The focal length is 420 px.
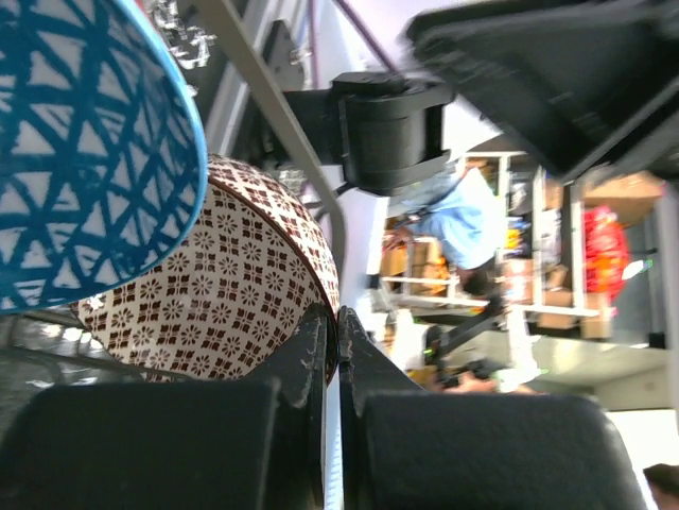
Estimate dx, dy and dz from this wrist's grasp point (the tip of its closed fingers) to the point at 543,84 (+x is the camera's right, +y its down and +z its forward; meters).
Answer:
(0.079, -0.086, 0.007)

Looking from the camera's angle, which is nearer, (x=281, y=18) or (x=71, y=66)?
(x=71, y=66)

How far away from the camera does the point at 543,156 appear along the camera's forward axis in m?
0.170

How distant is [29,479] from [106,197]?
0.080m

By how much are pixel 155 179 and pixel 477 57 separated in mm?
127

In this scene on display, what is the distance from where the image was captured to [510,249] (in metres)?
3.624

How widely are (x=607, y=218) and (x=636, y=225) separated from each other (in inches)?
15.17

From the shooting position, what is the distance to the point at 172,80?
0.070m

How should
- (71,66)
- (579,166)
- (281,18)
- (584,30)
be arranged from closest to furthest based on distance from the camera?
(71,66)
(584,30)
(579,166)
(281,18)

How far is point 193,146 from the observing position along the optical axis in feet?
0.262

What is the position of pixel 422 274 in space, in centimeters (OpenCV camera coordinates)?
(71.9, 13.8, 364.5)

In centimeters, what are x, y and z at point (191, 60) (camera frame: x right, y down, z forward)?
(-9.9, -13.2, 27.2)

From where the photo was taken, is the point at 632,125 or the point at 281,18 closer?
the point at 632,125

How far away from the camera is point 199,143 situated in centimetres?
7.9

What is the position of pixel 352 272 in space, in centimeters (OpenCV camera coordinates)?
(1.9, 2.3, 68.8)

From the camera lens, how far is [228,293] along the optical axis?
0.178 m

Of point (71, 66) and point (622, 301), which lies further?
point (622, 301)

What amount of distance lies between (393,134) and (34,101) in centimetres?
24.6

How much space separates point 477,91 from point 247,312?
5.10 inches

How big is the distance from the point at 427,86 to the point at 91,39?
26.5 centimetres

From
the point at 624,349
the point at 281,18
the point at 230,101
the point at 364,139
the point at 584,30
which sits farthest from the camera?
the point at 624,349

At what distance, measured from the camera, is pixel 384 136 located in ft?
0.981

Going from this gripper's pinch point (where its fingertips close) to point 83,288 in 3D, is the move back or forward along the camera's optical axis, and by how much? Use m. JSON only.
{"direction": "back", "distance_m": 0.036}

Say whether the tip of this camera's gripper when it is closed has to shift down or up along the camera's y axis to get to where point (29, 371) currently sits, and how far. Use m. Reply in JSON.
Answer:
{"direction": "down", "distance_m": 0.030}

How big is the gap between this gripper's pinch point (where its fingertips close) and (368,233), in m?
0.636

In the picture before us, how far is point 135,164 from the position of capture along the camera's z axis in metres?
0.089

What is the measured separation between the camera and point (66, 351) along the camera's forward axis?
7.80 inches
